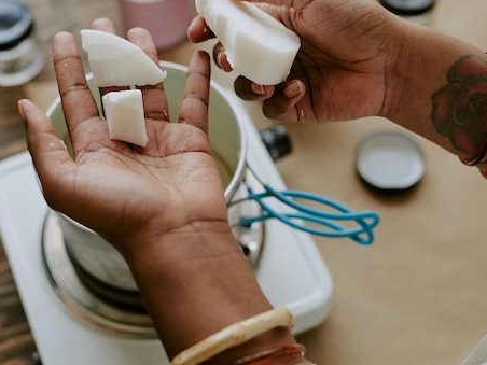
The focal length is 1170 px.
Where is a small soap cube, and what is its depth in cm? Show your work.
Pixel: (125, 116)
Opposite edges: (115, 90), (136, 144)
Size in pixels = √((136 - 115)² + (144 - 90)²) = 58 px
Actual size ≈ 3.5 cm
Distance = focal length × actual size / size in pixels = 1170 × 3.5 / 58 = 70.6 cm
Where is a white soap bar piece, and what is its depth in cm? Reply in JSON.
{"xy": [249, 37], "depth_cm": 72.1}
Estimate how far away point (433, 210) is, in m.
0.88
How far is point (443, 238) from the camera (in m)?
0.87
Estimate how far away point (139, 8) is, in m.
0.93
